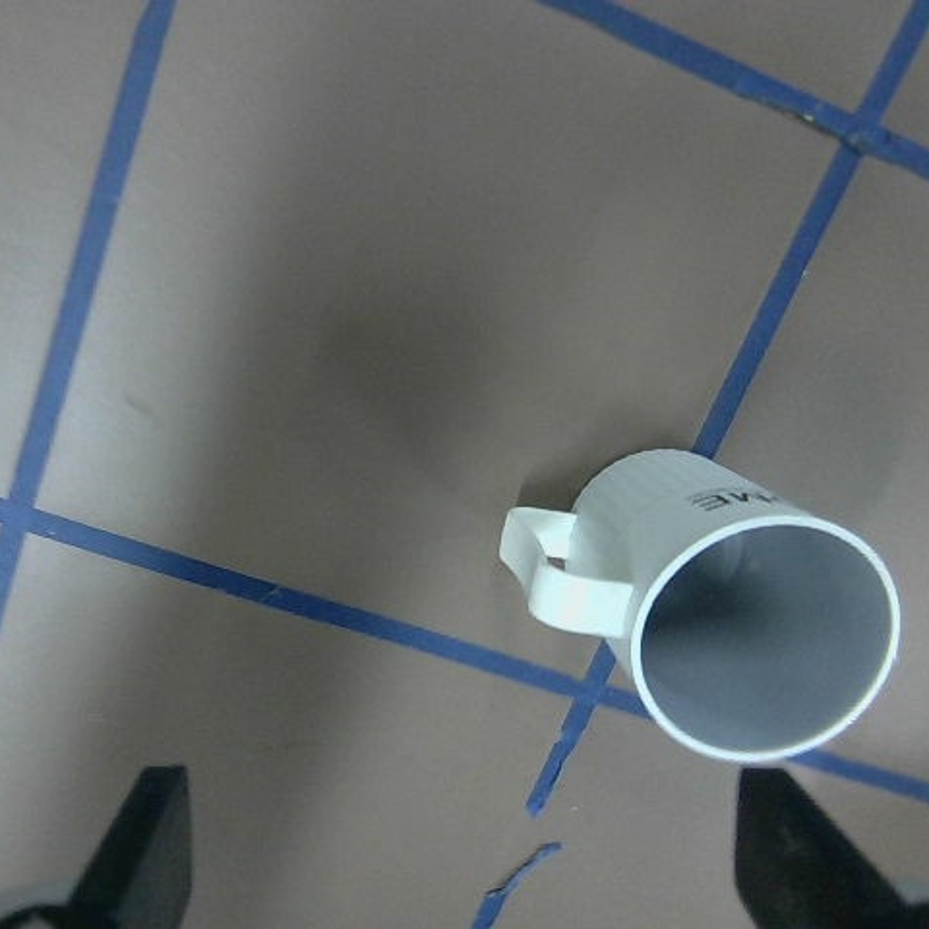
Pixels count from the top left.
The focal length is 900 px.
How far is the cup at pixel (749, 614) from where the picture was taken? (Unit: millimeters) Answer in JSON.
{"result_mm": 358}
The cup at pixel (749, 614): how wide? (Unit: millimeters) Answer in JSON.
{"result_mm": 78}
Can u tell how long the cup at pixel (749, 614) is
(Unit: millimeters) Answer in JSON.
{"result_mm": 129}
